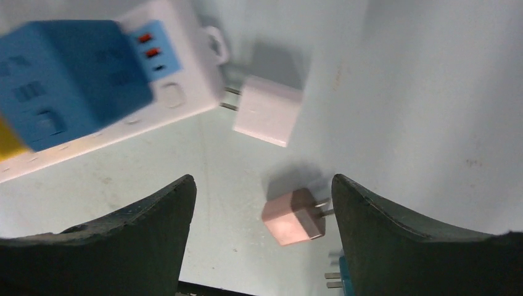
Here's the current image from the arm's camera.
gripper to the power strip: go left or go right? -> left
How close are the fingertips to the pink plug, distance-wise? -> 8.9 cm
What's the approach-axis offset to the power strip from the fingertips? -> 7.0 cm
